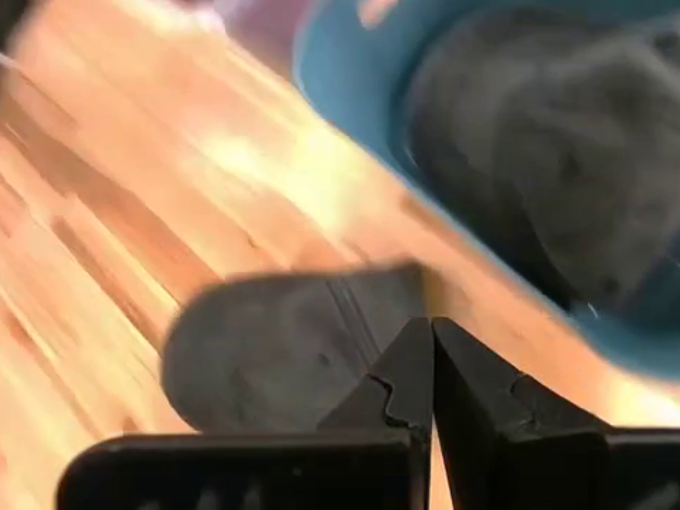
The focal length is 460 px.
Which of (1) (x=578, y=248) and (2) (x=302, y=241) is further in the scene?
(2) (x=302, y=241)

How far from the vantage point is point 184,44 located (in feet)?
1.527

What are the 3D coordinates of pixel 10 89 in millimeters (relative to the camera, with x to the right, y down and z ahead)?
(-372, -188, 561)

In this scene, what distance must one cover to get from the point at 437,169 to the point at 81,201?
0.368m

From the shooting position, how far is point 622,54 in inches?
7.23

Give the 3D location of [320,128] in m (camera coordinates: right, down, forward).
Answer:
(-0.015, -0.105, 0.383)

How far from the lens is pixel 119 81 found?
49.3 centimetres

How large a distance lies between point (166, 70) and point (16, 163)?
20.9cm

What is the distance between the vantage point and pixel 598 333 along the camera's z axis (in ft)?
0.657

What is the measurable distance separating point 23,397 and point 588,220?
52.2 cm

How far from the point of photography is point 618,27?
248mm

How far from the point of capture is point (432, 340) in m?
0.088

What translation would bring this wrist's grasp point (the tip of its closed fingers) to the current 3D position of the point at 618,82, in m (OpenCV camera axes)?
(0.095, -0.092, 0.074)

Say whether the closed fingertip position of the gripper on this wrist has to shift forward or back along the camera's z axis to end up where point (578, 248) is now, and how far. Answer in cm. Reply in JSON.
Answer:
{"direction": "forward", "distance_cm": 9.3}

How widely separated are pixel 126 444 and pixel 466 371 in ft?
0.172

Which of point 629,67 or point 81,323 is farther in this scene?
point 81,323

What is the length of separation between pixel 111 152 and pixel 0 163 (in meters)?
0.160

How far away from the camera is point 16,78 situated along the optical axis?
56.1 cm

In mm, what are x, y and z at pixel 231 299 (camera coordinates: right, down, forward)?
(-80, 33, 354)

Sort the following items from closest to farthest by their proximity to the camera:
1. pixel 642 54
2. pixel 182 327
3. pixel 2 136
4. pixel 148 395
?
pixel 642 54, pixel 182 327, pixel 148 395, pixel 2 136

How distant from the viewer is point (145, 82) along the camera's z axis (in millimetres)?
478

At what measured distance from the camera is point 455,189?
29.5 cm

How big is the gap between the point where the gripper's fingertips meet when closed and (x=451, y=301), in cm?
21.5

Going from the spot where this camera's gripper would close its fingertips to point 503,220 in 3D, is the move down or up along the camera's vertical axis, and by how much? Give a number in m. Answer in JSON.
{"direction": "up", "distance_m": 0.039}

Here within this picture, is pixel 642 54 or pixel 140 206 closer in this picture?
pixel 642 54

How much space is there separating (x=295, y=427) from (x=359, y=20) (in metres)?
0.237

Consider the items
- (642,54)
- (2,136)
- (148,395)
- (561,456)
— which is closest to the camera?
(561,456)
